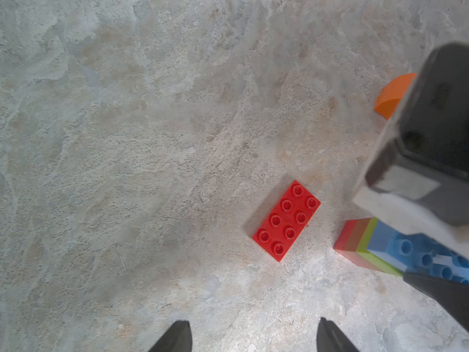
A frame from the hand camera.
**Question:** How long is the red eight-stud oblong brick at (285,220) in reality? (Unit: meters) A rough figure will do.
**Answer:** Approximately 0.06 meters.

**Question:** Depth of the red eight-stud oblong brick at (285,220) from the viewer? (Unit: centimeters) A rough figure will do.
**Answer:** Estimated at 19 centimeters.

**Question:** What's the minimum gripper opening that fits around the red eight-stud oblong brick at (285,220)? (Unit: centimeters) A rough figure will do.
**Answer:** 3 centimeters wide.

